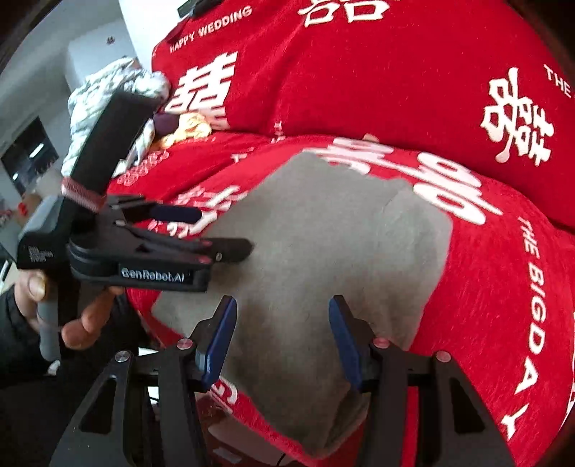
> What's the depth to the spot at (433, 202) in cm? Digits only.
24.5
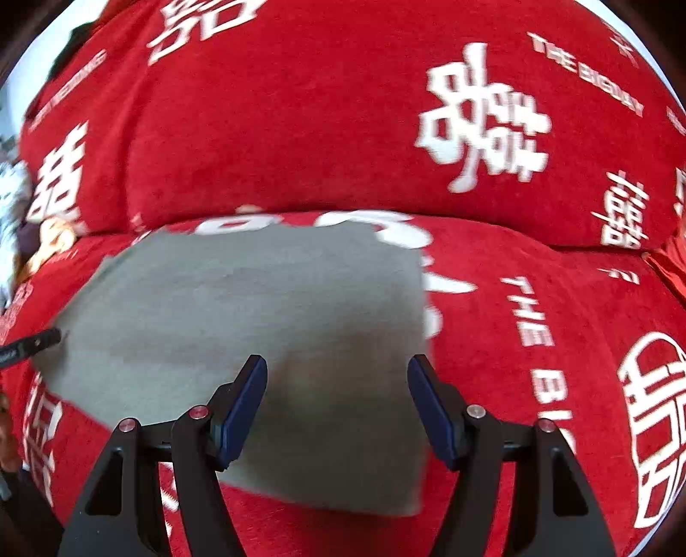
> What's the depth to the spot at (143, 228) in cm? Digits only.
40.1
